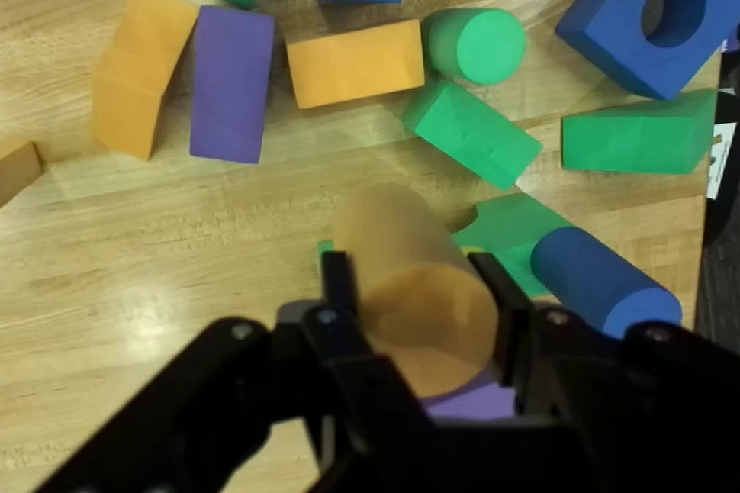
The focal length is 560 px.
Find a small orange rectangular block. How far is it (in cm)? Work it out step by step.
Position in the image: (365, 62)
Edges: (292, 77), (422, 52)
Size in the image = √((422 − 292)² + (77 − 52)²) = 132 px
Actual size ≈ 7.4 cm
Distance = focal length × actual size / size in the image = 560 × 7.4 / 132 = 31.4 cm
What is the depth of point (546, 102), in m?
0.370
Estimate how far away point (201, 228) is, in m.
0.382
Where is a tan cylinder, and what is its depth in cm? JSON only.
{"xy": [429, 314], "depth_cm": 13.4}
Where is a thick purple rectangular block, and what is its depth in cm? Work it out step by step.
Position in the image: (236, 32)
Edges: (220, 159), (237, 10)
Size in the image = √((237 − 220)² + (159 − 10)²) = 150 px
Actual size ≈ 7.3 cm
Distance = focal length × actual size / size in the image = 560 × 7.3 / 150 = 27.3 cm
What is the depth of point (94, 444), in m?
0.086
